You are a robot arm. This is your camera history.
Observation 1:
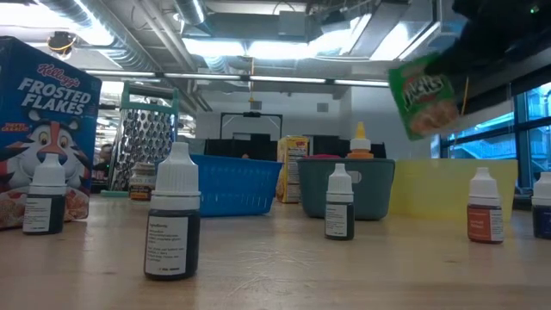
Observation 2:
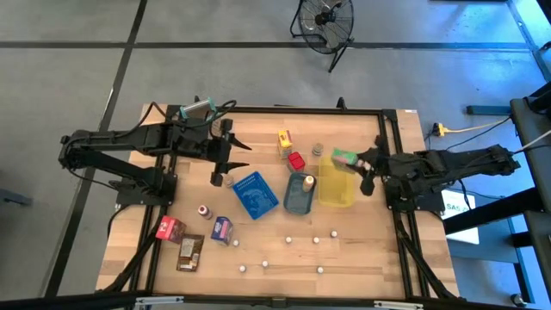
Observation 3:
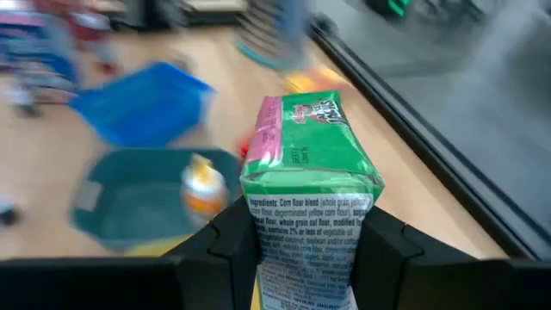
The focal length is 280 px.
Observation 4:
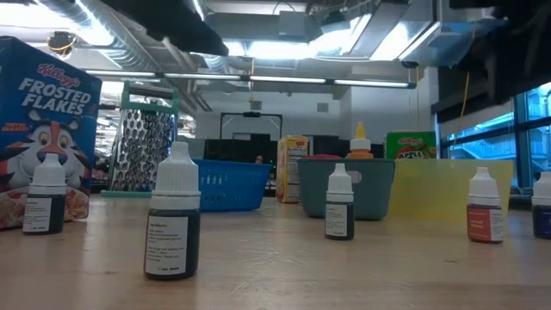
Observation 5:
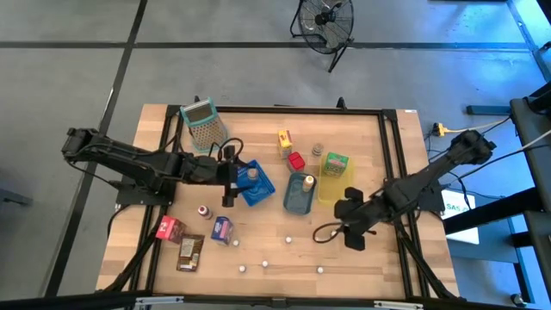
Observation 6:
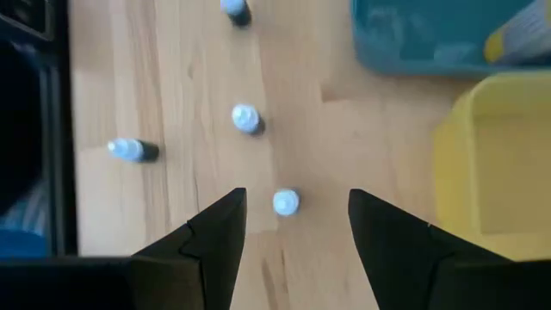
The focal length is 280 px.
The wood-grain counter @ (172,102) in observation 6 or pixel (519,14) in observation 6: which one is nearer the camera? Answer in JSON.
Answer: {"answer": "pixel (519,14) in observation 6"}
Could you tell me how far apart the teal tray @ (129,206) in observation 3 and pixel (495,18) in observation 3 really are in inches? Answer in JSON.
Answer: {"answer_in": 185}
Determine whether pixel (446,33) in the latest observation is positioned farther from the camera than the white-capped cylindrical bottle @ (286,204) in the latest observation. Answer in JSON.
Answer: {"answer": true}
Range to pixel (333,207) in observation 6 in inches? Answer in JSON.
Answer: {"answer_in": 9}
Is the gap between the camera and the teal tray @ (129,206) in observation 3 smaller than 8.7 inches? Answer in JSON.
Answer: {"answer": false}
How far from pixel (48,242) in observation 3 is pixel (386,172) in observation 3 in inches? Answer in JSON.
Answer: {"answer_in": 17}
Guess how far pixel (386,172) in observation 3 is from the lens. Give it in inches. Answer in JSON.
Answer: {"answer_in": 16}
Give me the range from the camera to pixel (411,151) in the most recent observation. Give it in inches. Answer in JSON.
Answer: {"answer_in": 8}
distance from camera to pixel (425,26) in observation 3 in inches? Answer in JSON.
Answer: {"answer_in": 128}
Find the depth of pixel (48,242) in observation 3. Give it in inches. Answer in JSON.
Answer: {"answer_in": 11}
